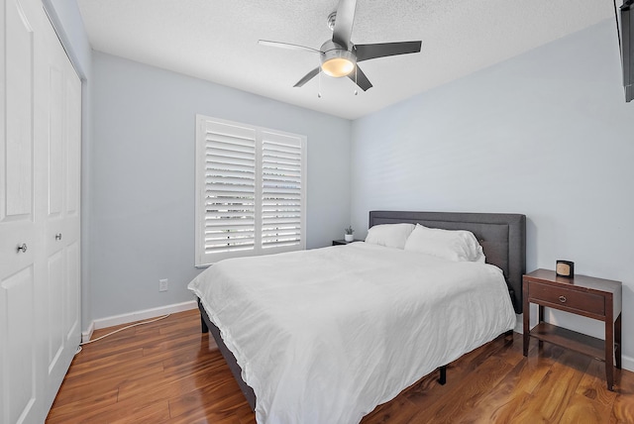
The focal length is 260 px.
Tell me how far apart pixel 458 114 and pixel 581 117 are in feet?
3.50

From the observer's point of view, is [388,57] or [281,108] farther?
[281,108]

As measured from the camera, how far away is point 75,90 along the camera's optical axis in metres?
2.09

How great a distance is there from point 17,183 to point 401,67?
3.10 m

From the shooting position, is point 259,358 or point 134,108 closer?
point 259,358

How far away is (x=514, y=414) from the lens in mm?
1549

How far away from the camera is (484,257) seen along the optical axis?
266cm

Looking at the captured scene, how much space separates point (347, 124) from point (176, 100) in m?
2.60

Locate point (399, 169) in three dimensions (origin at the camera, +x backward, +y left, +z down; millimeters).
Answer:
(-3709, -1159, -590)

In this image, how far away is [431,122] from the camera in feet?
10.8

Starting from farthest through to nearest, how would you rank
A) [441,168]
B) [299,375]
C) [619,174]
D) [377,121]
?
[377,121], [441,168], [619,174], [299,375]

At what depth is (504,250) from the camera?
2539mm

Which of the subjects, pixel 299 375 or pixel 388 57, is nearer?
pixel 299 375

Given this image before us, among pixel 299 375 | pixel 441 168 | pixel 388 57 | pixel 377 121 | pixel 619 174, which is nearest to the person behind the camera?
pixel 299 375

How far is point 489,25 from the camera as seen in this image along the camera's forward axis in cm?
214

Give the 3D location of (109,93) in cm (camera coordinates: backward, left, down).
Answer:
(-263, 206, -118)

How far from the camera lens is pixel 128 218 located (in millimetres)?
2725

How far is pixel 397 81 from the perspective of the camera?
10.2ft

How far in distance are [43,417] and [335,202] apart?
144 inches

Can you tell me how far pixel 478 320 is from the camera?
1.95 meters

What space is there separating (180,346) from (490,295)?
262 cm

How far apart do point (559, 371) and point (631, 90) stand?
1.93 meters

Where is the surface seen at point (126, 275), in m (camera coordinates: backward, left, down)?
(-2.72, 1.96, 0.66)
